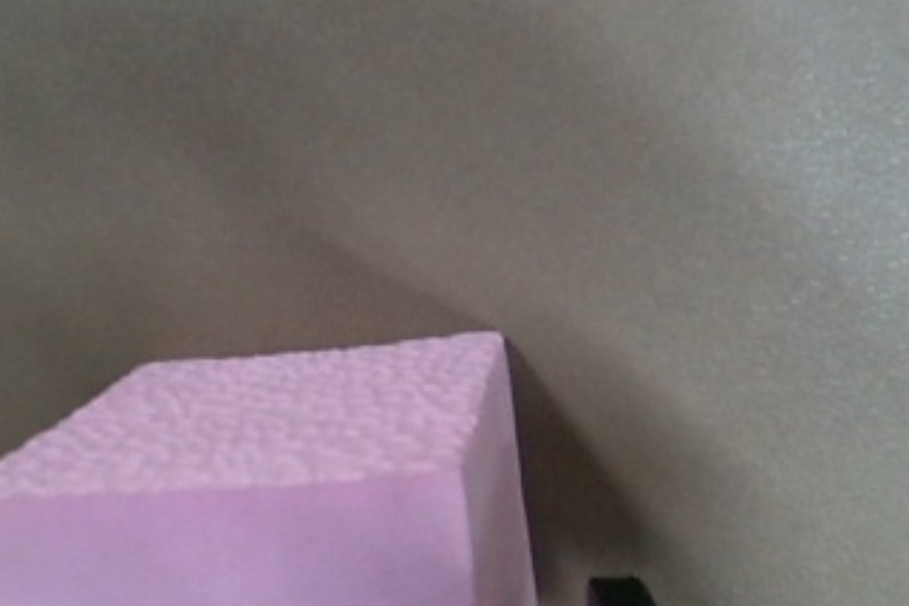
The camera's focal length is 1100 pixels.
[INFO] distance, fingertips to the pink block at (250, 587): 60mm.
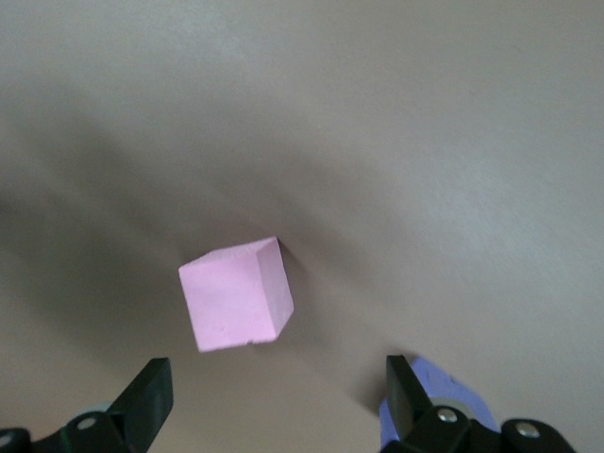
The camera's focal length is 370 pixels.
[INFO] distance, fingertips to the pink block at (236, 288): 87mm.
